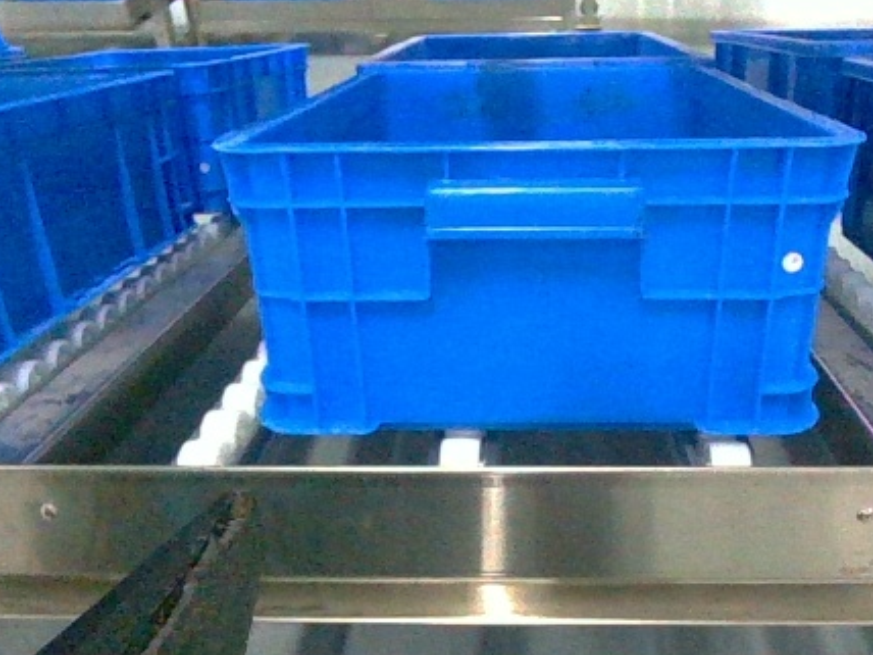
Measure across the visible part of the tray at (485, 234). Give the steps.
Actual span ≈ 29.0 cm
Opposite edges: (247, 234), (827, 234)
Span in pixels = 827 - 247 = 580 px
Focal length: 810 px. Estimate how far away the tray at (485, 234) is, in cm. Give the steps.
Depth = focal length · actual span / span in pixels = 810 · 29.0 / 580 = 40.5 cm
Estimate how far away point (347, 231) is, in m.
0.405
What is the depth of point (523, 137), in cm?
81.8
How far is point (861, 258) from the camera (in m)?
0.765
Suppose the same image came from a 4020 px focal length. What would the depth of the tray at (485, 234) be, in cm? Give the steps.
Depth = focal length · actual span / span in pixels = 4020 · 29.0 / 580 = 201.0 cm
